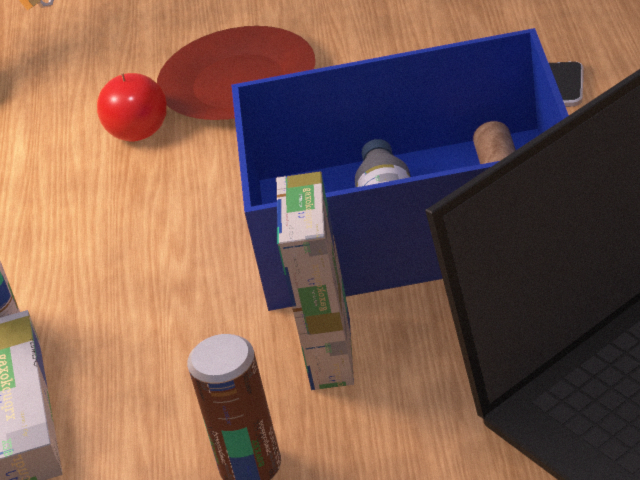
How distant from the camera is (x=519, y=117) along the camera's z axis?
1.57m

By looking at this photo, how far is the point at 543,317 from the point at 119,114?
1.834 ft

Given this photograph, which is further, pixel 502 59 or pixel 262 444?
pixel 502 59

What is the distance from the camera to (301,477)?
128.2 cm

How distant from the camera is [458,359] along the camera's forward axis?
135.7cm

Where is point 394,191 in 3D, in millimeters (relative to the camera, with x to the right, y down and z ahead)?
(65, -43, 1366)

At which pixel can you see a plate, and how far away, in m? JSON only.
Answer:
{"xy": [227, 63], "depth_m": 1.757}

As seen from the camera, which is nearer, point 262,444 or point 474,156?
point 262,444

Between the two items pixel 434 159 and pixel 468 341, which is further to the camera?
pixel 434 159

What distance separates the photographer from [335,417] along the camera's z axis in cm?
132.7

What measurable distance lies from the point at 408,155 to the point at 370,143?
60 mm

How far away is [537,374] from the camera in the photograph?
1.31 metres

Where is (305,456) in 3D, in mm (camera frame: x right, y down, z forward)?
(-12, 181, 1299)

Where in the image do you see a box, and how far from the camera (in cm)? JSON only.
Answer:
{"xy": [314, 280], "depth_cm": 127.2}

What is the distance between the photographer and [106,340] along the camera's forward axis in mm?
1445

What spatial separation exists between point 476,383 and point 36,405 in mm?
378

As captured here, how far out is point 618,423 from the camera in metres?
1.26

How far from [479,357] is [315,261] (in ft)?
0.50

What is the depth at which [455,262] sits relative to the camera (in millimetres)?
1206
